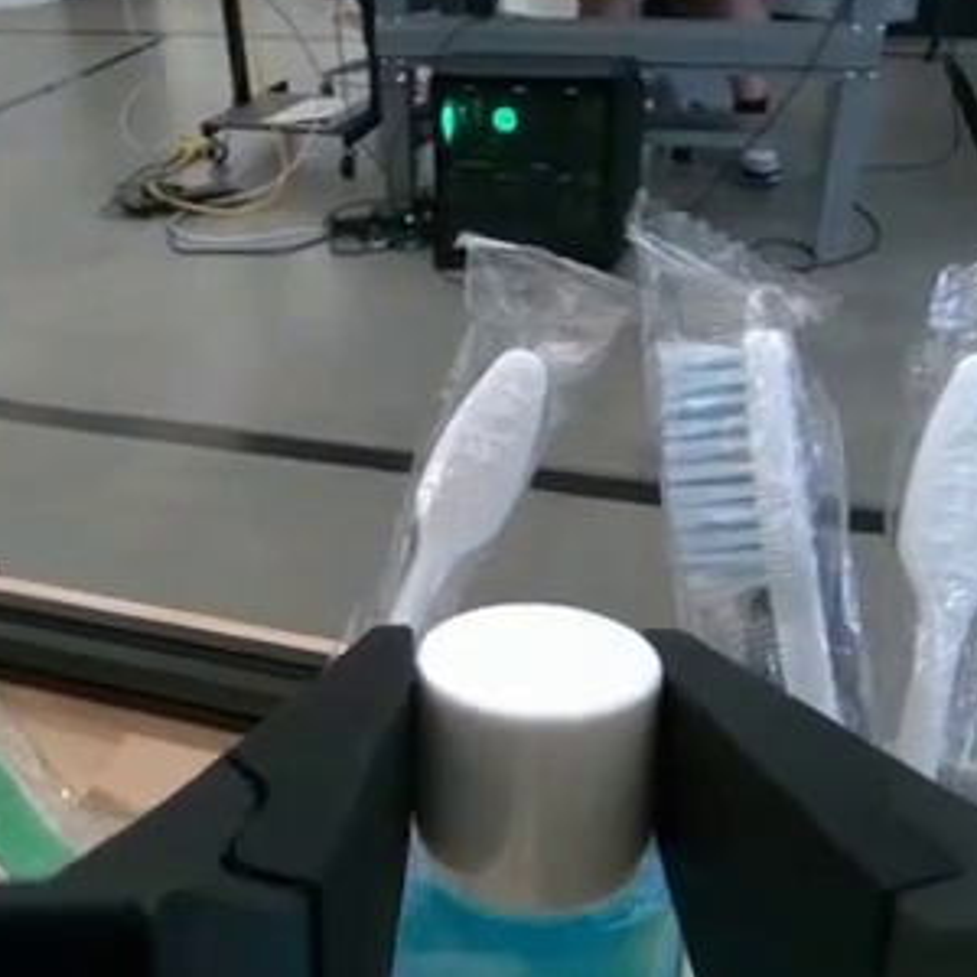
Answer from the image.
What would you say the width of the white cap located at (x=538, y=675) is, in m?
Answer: 0.020
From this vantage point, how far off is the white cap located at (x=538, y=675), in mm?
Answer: 93
